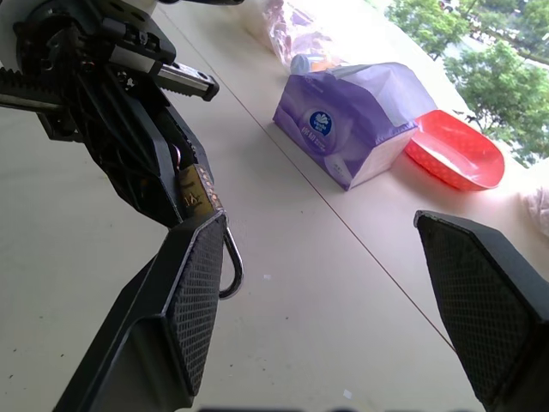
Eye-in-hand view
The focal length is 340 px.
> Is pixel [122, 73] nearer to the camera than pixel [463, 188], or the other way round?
Pixel [122, 73]
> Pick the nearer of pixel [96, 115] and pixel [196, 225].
Pixel [196, 225]
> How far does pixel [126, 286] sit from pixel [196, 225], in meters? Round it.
About 0.02 m
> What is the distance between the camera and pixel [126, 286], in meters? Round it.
About 0.07 m
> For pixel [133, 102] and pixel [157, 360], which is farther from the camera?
Pixel [133, 102]
